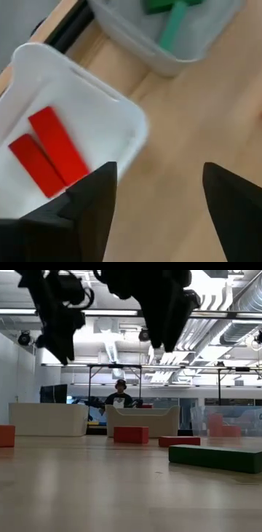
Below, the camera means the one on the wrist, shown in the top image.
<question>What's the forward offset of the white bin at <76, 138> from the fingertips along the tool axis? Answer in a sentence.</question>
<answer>The approach-axis offset between the TCP and the white bin at <76, 138> is 0.164 metres.</answer>
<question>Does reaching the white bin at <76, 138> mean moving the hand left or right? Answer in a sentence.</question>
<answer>To line up with the white bin at <76, 138>, the gripper must shift left.</answer>
